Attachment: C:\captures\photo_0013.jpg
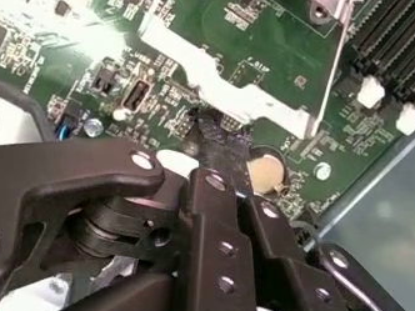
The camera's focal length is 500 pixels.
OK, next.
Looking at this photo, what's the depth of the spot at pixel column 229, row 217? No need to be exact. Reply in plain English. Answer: Roughly 11 cm.
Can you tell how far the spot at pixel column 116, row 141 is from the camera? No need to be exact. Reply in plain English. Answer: The camera is 12 cm from the spot at pixel column 116, row 141.
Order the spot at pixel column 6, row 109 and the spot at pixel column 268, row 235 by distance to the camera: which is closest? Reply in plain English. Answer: The spot at pixel column 268, row 235 is nearer the lens.
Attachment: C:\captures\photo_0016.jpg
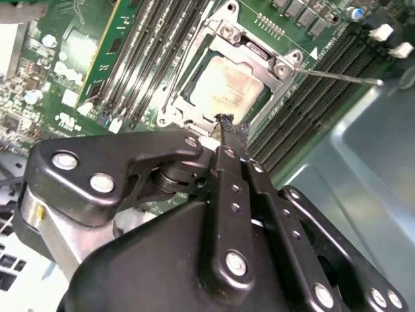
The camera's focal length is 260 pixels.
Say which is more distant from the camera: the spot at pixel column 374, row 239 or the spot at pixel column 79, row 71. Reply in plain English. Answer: The spot at pixel column 79, row 71.
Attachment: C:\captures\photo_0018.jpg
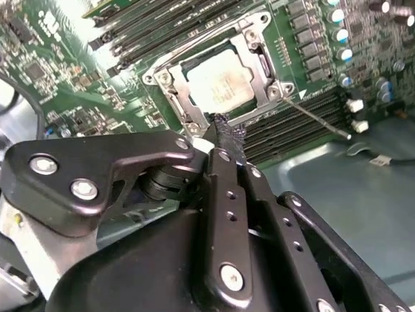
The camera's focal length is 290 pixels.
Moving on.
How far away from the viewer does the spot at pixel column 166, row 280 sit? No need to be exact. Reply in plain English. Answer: Approximately 6 cm.
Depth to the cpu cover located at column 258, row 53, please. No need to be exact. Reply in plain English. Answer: Approximately 21 cm.
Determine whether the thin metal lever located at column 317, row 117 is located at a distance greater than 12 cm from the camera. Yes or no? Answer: Yes
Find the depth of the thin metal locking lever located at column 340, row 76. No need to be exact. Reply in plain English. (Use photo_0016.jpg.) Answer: Depth: 14 cm.
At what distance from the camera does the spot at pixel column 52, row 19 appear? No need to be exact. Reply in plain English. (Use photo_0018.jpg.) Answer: The depth is 20 cm.
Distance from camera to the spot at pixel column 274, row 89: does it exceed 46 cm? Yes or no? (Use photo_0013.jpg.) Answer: No
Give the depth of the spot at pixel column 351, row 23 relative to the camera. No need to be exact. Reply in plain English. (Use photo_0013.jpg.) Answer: 19 cm, roughly.
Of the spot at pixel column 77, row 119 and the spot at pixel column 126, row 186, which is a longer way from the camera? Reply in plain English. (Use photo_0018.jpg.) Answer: It's the spot at pixel column 77, row 119.
